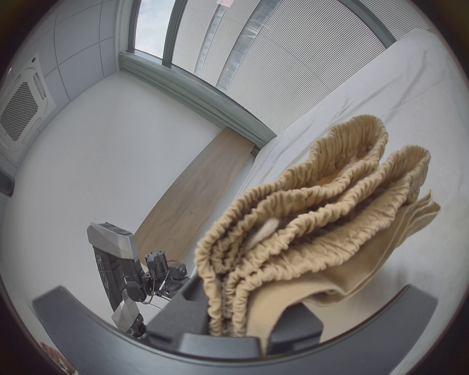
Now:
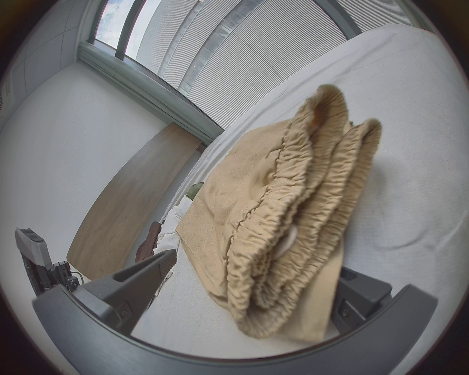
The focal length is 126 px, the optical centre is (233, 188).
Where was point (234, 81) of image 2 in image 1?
[286, 88]
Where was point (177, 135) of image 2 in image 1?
[232, 138]
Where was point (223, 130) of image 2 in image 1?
[275, 134]
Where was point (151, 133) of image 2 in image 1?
[208, 137]
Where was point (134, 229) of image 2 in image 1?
[199, 223]
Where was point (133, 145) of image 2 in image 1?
[193, 148]
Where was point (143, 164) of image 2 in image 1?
[205, 166]
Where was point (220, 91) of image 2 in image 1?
[273, 98]
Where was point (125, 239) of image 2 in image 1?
[190, 232]
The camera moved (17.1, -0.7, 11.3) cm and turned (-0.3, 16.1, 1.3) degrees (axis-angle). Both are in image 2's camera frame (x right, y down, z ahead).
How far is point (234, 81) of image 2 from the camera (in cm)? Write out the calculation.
In image 1: (286, 88)
Lens distortion: too large to triangulate
Depth: about 82.3 cm
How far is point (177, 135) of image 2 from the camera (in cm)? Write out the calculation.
In image 1: (232, 138)
Lens distortion: too large to triangulate
Depth: about 113.8 cm
